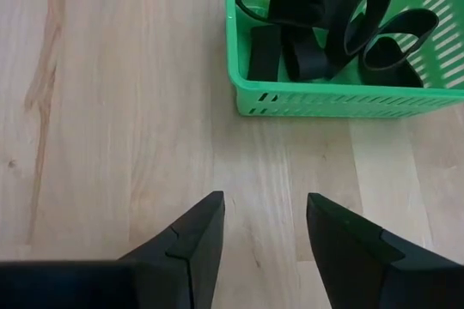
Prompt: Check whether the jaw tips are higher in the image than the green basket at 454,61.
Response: no

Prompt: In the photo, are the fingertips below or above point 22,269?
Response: above

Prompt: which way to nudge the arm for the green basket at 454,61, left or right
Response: right

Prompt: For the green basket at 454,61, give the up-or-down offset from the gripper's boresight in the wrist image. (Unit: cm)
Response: 5.1 cm up

